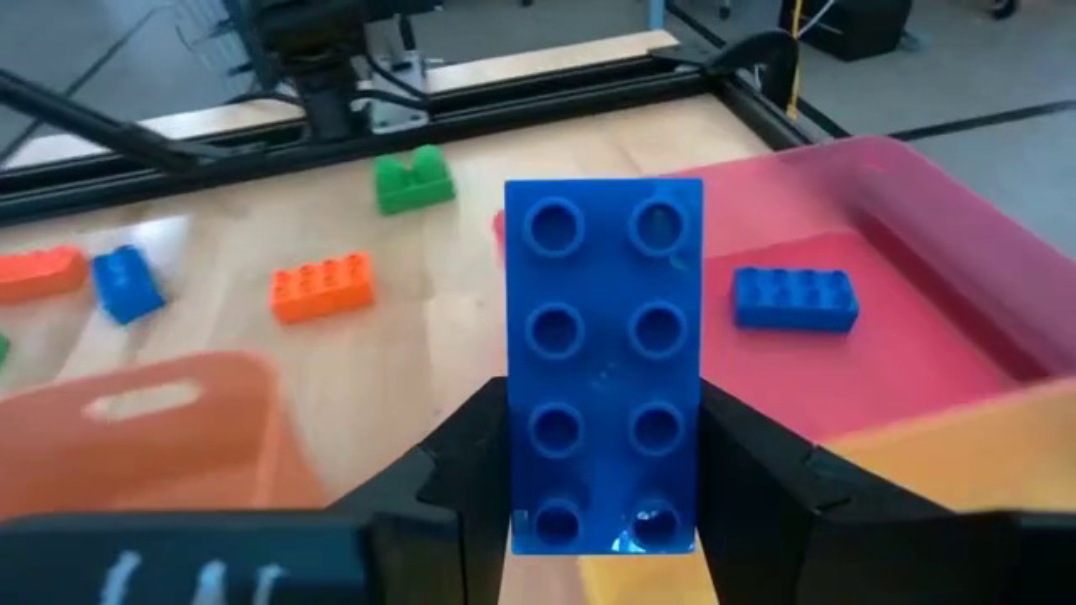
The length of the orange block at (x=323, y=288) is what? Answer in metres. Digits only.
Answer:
0.065
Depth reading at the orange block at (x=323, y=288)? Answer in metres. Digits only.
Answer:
0.351
